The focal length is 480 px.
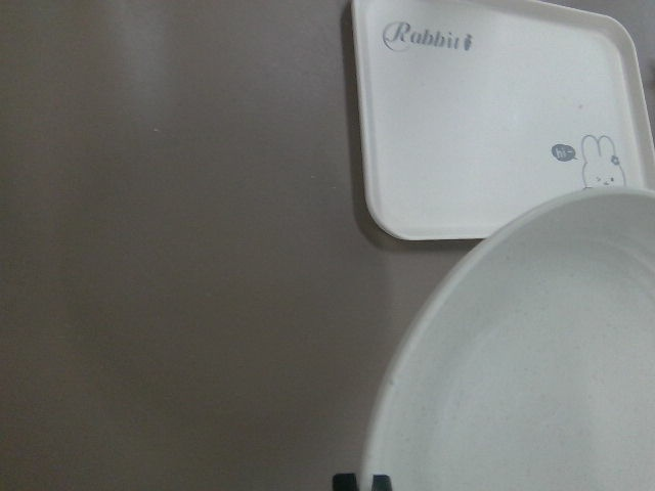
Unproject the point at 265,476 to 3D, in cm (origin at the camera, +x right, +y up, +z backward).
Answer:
(-3.6, -13.2, -27.5)

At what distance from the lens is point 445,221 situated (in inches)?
13.98

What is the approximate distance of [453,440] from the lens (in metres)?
0.17

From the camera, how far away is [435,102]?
1.231 feet

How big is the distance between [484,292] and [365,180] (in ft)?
0.59

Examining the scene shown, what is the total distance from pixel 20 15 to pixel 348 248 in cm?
24.3

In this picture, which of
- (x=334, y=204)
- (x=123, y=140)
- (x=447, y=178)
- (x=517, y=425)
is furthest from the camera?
(x=447, y=178)

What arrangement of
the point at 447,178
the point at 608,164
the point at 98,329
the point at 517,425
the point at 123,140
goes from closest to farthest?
the point at 517,425 → the point at 98,329 → the point at 123,140 → the point at 447,178 → the point at 608,164

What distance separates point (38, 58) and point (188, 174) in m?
0.11

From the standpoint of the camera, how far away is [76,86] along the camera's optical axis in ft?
0.93

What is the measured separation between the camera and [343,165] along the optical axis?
0.34 meters

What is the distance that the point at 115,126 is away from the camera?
28.5 cm

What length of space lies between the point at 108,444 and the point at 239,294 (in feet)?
0.35

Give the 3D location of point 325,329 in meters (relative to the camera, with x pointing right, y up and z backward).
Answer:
(-0.001, -0.053, -0.307)

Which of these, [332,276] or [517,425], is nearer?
[517,425]

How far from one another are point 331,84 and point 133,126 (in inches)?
5.49

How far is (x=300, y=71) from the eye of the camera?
337mm

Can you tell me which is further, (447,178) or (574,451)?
(447,178)

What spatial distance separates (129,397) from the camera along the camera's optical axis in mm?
259

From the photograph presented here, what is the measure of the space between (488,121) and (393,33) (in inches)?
4.12

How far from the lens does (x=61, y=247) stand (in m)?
0.26

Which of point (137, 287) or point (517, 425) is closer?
point (517, 425)

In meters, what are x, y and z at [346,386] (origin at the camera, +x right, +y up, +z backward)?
(0.012, -0.088, -0.304)
